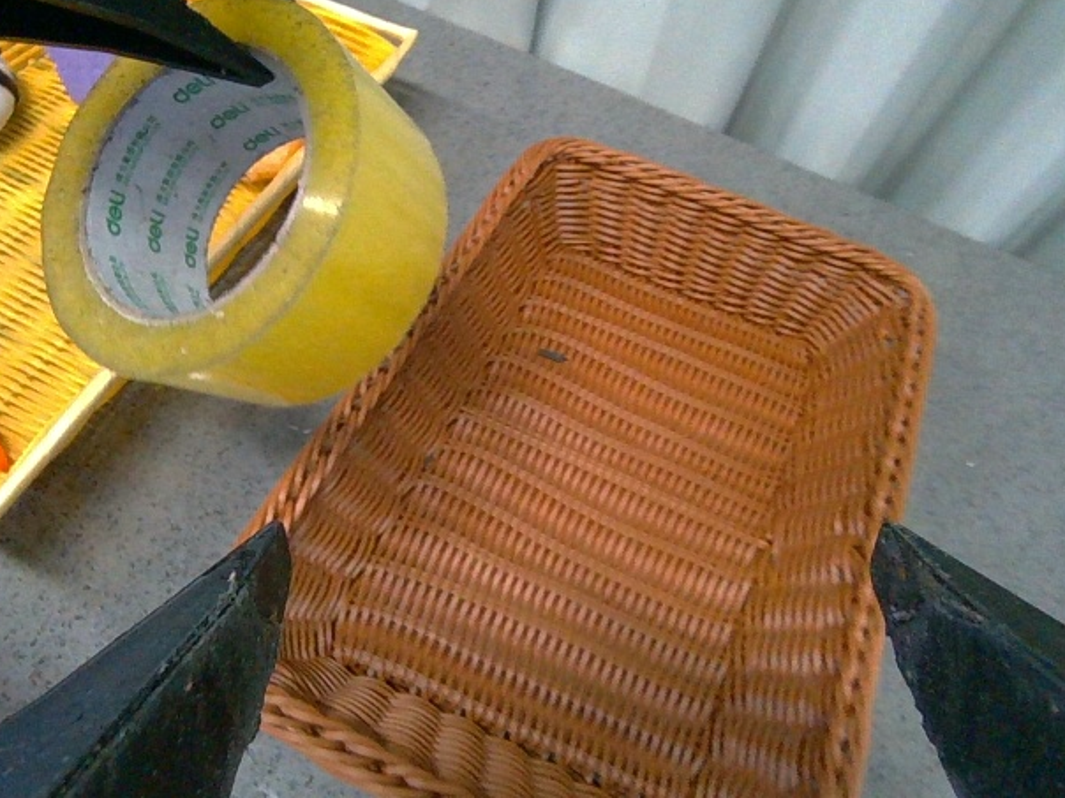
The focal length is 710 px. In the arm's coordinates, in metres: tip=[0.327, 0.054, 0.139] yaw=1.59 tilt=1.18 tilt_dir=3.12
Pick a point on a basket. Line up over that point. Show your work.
Basket: at (589, 517)
Going straight down, the gripper lands at: (470, 767)
Error right in the picture ≈ 0.054 m
Error up in the picture ≈ 0.115 m
Picture right, in the arm's axes = (cos(yaw), sin(yaw)) = (cos(1.59), sin(1.59)) = (-0.019, 1.000)
Picture up, in the arm's axes = (-sin(yaw), cos(yaw)) = (-1.000, -0.019)
Move = error right * picture right + error up * picture up = 0.054 * (-0.019, 1.000) + 0.115 * (-1.000, -0.019) = (-0.116, 0.052) m
Goal = tip + move = (0.327, 0.054) + (-0.116, 0.052) = (0.211, 0.106) m
Length of the move = sqrt((-0.116)^2 + 0.052^2) = 0.127 m
Lined up before the move (within 0.02 m)? 0.127 >= 0.02, so no
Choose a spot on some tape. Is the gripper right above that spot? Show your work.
Tape: at (159, 145)
Going straight down, the gripper lands at: (470, 767)
Error right in the picture ≈ -0.114 m
Error up in the picture ≈ 0.146 m
Picture right, in the arm's axes = (cos(yaw), sin(yaw)) = (cos(1.59), sin(1.59)) = (-0.019, 1.000)
Picture up, in the arm's axes = (-sin(yaw), cos(yaw)) = (-1.000, -0.019)
Move = error right * picture right + error up * picture up = -0.114 * (-0.019, 1.000) + 0.146 * (-1.000, -0.019) = (-0.144, -0.117) m
Goal = tip + move = (0.327, 0.054) + (-0.144, -0.117) = (0.183, -0.063) m
Length of the move = sqrt((-0.144)^2 + (-0.117)^2) = 0.186 m
Lined up (within 0.02 m)? 0.186 >= 0.02, so no
